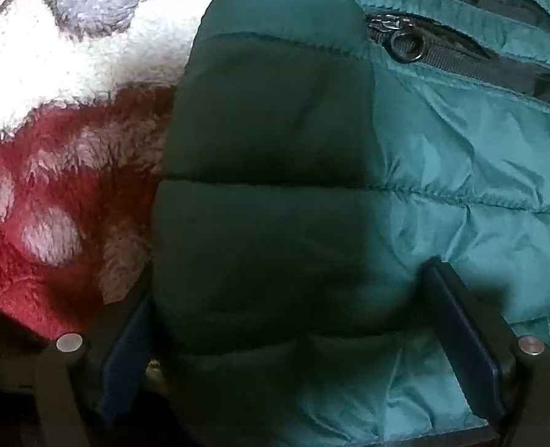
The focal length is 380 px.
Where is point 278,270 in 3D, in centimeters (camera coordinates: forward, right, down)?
(9.4, 0.1, 1.2)

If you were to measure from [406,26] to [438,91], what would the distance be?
0.085 ft

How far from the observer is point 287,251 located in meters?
0.094

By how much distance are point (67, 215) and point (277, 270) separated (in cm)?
7.4

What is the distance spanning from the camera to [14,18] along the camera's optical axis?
10.9cm

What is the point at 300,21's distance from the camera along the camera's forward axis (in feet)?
0.323

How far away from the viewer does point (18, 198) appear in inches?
4.31

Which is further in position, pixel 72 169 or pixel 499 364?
pixel 72 169

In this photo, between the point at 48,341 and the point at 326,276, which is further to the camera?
the point at 48,341

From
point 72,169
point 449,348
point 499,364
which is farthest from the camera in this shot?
point 72,169

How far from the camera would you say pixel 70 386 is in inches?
2.44

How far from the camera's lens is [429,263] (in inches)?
4.06

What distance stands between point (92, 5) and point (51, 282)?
0.102 m

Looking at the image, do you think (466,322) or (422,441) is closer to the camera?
(466,322)

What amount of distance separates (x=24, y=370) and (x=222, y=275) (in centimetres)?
5.5

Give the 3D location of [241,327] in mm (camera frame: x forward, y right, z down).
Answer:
(95, -9, 27)

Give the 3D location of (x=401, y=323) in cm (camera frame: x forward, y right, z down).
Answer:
(10.4, 3.6, 3.0)

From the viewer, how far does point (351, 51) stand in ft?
0.330

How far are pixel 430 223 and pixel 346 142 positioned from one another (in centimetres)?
3.4

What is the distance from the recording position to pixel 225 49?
9.6cm

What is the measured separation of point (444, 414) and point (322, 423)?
0.044 meters

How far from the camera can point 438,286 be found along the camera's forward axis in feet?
0.316

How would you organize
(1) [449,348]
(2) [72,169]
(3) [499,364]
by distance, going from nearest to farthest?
(3) [499,364], (1) [449,348], (2) [72,169]
